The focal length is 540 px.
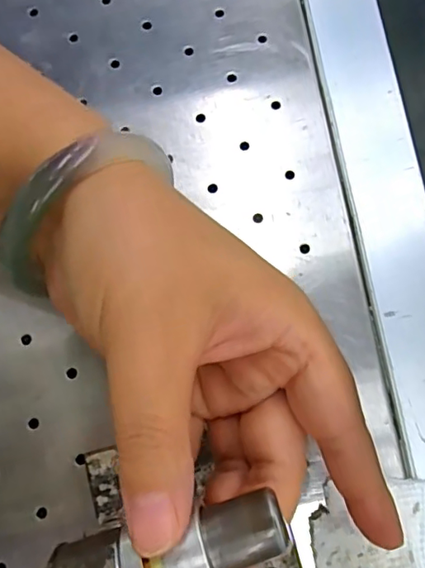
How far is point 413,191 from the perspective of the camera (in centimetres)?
26.0

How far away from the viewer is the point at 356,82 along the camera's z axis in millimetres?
280

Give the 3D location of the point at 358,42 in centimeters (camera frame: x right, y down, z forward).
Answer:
(8.1, -12.7, 28.5)

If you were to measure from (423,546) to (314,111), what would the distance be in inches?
8.41

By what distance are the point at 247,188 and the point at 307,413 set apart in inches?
5.45

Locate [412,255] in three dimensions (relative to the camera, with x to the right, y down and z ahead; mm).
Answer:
(99, -13, 251)

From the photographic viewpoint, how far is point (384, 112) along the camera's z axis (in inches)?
10.74

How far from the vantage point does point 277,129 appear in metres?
0.28

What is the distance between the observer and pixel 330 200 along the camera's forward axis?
26.5 cm

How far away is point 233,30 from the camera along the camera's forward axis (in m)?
0.30

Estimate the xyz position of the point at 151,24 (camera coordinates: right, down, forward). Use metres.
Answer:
(-0.029, -0.139, 0.305)

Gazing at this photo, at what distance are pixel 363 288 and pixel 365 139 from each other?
0.08m

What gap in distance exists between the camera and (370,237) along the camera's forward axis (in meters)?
0.26

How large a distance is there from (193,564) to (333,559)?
9.7cm

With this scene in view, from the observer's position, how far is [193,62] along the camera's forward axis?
296 mm

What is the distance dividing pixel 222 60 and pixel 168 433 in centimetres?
21.9

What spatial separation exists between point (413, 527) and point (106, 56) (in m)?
0.28

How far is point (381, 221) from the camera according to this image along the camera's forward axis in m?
0.26
